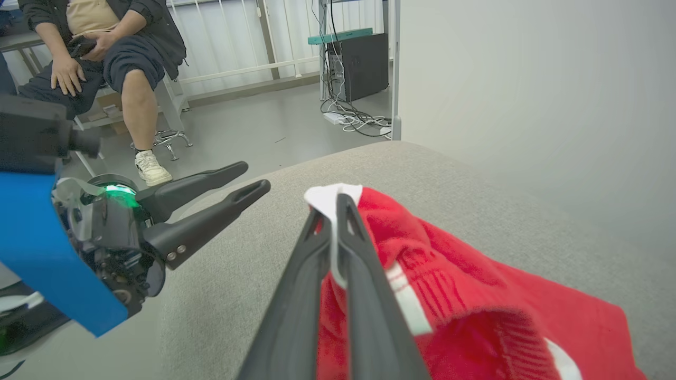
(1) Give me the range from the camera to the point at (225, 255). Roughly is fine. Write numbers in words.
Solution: twelve inches
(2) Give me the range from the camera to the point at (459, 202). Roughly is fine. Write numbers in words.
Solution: fifteen inches
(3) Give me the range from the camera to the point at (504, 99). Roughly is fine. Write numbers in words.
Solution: twenty-three inches
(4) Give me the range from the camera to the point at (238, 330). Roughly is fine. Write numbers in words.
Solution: nine inches
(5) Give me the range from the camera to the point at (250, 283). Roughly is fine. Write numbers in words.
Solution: eleven inches
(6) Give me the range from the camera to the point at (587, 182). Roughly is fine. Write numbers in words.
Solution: nineteen inches
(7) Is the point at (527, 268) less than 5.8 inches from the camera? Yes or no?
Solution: no
